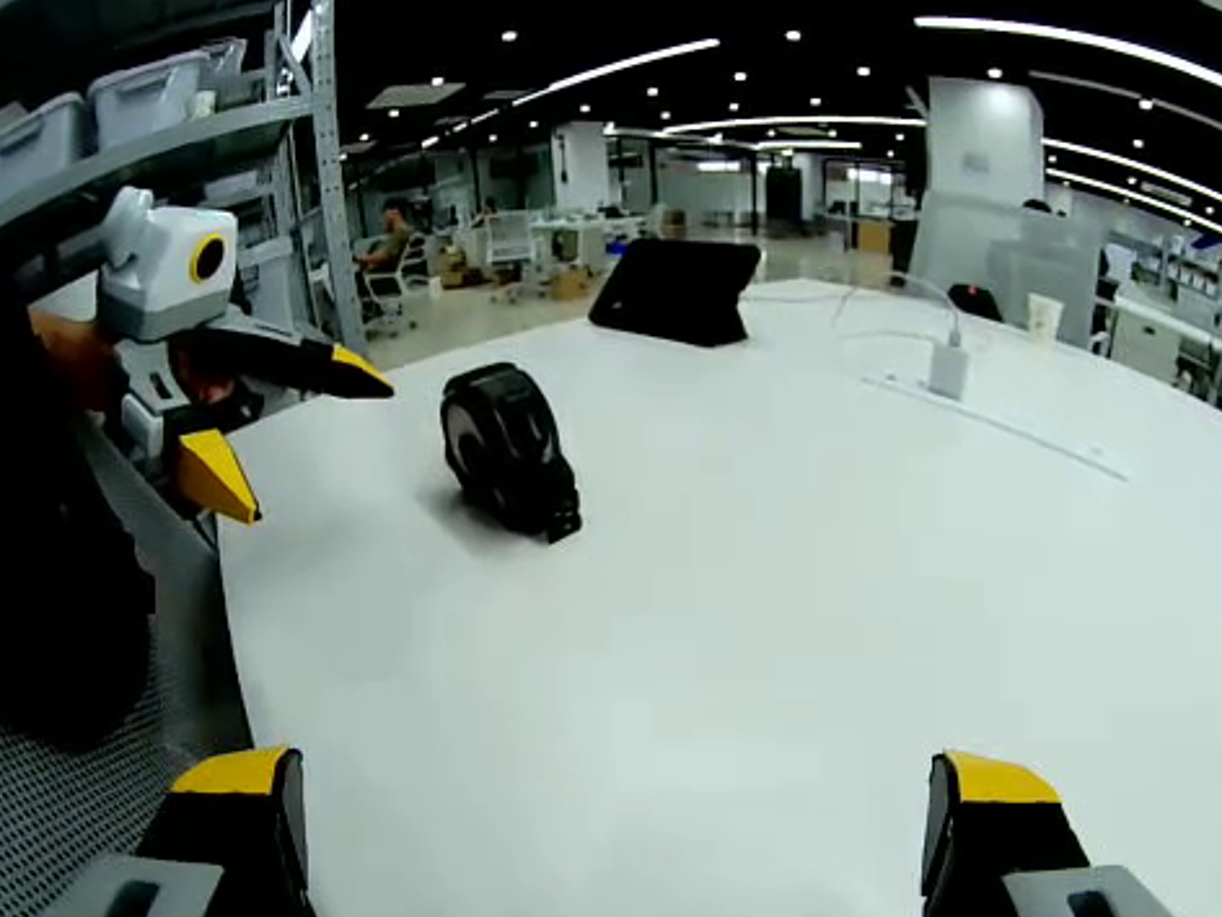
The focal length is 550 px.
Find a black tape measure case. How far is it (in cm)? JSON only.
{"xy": [503, 457], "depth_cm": 29.2}
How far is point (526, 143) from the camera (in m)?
4.940
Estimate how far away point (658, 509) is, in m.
0.327
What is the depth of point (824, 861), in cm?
13.9
